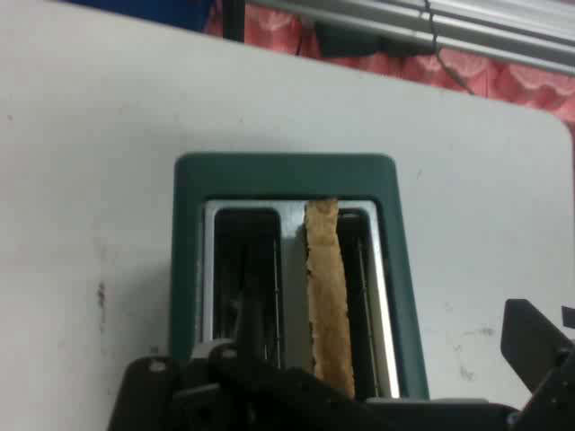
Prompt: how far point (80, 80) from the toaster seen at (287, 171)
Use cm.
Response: approx. 31.1 cm

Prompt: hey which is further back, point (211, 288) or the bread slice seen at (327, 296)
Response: point (211, 288)

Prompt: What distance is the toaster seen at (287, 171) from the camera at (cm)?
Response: approx. 30.1 cm

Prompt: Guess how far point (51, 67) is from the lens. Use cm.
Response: approx. 52.2 cm

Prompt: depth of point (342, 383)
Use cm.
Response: approx. 21.2 cm

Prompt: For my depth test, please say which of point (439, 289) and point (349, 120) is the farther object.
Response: point (349, 120)

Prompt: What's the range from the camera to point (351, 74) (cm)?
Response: approx. 55.5 cm

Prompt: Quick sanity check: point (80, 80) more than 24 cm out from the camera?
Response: yes

